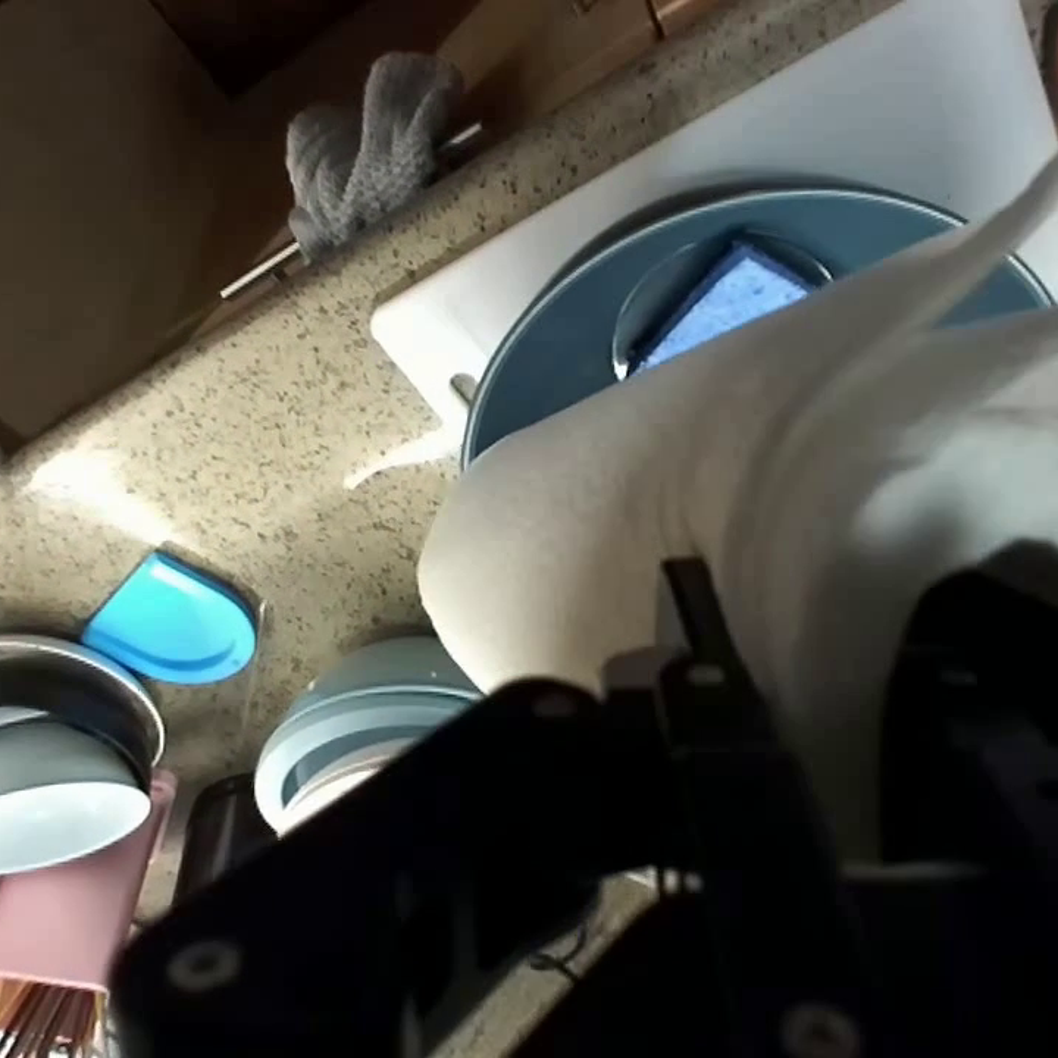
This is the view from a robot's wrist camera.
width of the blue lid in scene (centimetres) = 10.4
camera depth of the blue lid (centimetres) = 76.2
